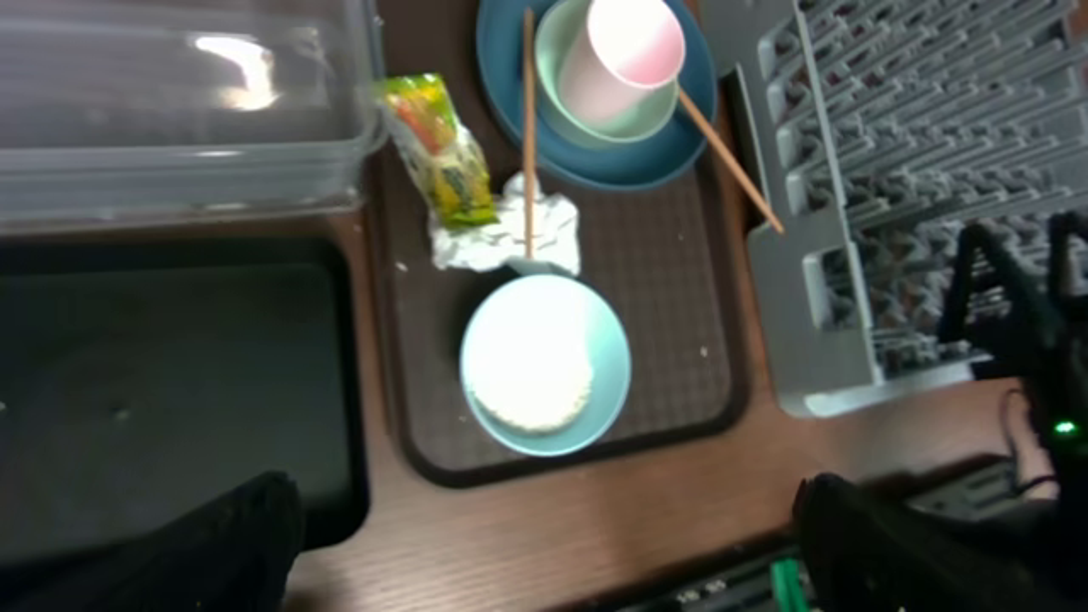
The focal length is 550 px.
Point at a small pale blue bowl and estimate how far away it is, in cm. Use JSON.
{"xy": [541, 296], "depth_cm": 39.1}
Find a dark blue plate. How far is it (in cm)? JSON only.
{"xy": [636, 167], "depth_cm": 43.8}
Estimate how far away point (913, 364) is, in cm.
49.2
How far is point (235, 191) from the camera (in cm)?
32.4
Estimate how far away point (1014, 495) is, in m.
0.543
